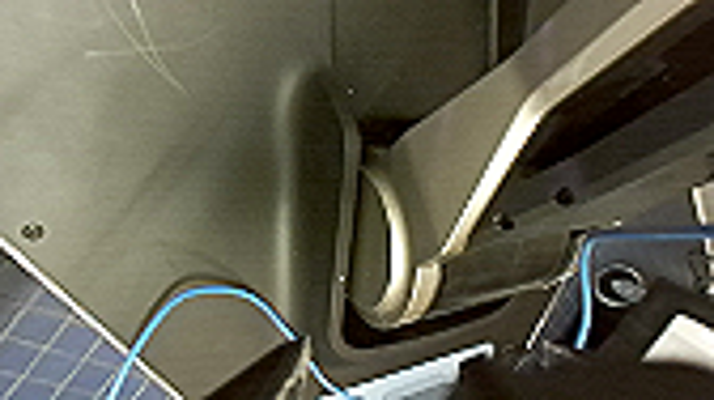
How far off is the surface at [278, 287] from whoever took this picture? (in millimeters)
279 mm
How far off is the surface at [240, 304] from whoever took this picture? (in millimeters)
270 mm
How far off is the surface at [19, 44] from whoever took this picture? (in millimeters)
187 mm
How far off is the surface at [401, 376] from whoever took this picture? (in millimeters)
366 mm
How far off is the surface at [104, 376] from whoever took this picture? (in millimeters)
582 mm
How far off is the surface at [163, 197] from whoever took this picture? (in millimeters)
233 mm
